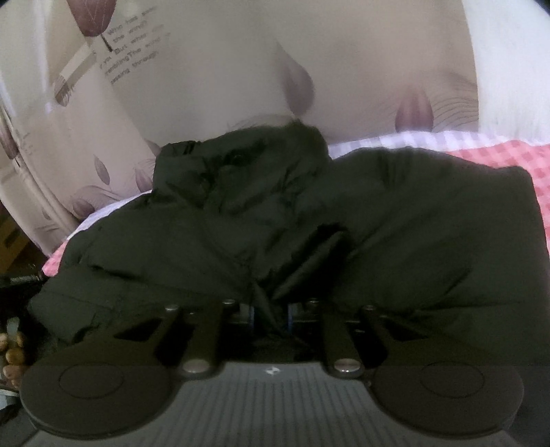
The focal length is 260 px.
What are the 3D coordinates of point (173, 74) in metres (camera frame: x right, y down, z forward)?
(-0.138, -0.216, 0.280)

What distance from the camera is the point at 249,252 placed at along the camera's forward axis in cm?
17.8

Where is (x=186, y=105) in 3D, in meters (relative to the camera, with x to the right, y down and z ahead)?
(-0.125, -0.181, 0.316)

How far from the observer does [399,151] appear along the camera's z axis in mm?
182

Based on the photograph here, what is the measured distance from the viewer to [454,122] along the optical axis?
23.7 centimetres

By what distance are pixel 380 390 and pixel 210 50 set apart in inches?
14.00

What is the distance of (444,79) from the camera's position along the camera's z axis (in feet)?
0.673

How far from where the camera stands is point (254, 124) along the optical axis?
0.327 metres

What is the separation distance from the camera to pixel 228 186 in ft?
0.821

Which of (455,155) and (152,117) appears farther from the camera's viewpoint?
(152,117)

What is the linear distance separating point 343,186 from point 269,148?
94 mm

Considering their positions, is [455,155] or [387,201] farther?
[455,155]

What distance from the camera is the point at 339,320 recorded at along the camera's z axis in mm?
79

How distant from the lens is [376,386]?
0.152ft

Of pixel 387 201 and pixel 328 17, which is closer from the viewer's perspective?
pixel 387 201

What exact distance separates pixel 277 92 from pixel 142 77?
19.8 centimetres

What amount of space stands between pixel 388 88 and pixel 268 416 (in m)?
0.305

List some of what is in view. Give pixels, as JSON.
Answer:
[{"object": "dark jacket", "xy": [309, 220]}]
